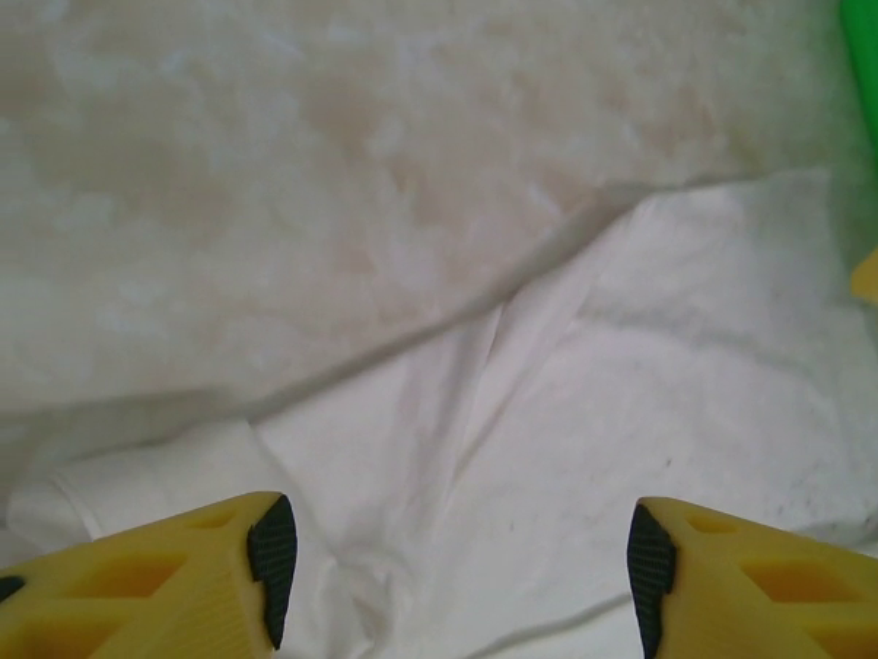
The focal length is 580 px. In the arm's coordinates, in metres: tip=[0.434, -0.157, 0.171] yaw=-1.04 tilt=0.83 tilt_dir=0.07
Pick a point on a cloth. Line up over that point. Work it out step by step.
Cloth: at (694, 363)
Where the gripper would land: (290, 491)
Offset right in the image ≈ 0.221 m
Offset up in the image ≈ 0.070 m
Image right, in the arm's axes = (cos(yaw), sin(yaw)) = (cos(-1.04), sin(-1.04)) = (0.506, -0.862)
Image up, in the arm's axes = (-sin(yaw), cos(yaw)) = (0.862, 0.506)
Move = offset right · image right + offset up · image up = 0.221 · (0.506, -0.862) + 0.070 · (0.862, 0.506) = (0.172, -0.155) m
Goal = tip + move = (0.434, -0.157) + (0.172, -0.155) = (0.606, -0.312) m
Length of the move = √(0.172² + (-0.155)²) = 0.232 m
Lined up to begin with (within 0.02 m)? 0.232 ≥ 0.02, so no
